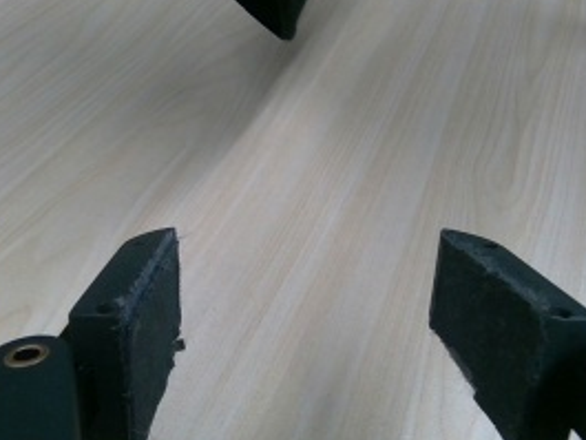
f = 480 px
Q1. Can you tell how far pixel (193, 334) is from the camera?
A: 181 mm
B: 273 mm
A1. A

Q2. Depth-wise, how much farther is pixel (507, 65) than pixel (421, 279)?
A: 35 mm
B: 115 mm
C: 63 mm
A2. B

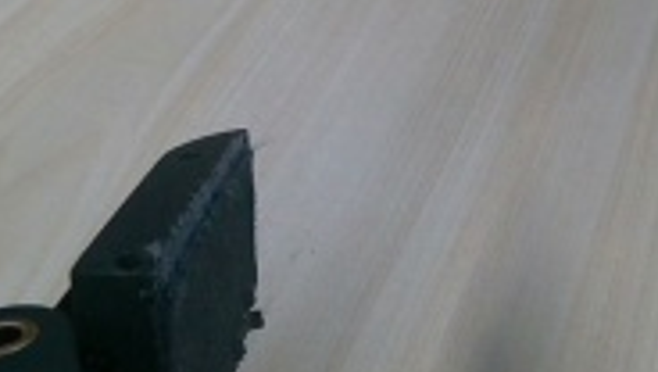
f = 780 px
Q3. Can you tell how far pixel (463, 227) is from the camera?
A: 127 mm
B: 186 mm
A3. B

